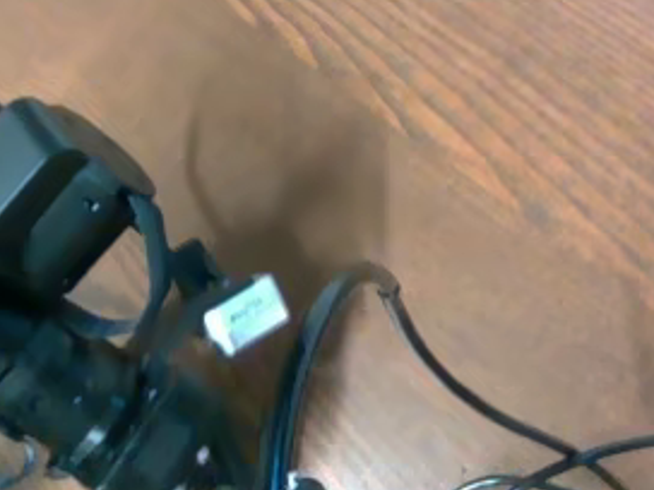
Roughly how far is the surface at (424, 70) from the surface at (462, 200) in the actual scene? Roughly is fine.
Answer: The actual distance between the surface at (424, 70) and the surface at (462, 200) is close to 91 mm.
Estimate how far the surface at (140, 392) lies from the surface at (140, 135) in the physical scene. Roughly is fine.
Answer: Going straight from the surface at (140, 135) to the surface at (140, 392) covers 232 mm.
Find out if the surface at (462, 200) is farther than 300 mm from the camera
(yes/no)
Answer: yes
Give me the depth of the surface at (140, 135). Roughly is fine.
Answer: Looking through the camera, the surface at (140, 135) is about 522 mm away.
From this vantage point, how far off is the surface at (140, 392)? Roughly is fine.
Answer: The depth of the surface at (140, 392) is 341 mm.
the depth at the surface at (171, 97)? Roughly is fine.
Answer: In this image, the depth of the surface at (171, 97) is roughly 528 mm.
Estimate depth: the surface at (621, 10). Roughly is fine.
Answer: By my estimate, the surface at (621, 10) is 468 mm from the camera.
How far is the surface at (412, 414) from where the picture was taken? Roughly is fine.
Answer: The depth at the surface at (412, 414) is 407 mm.
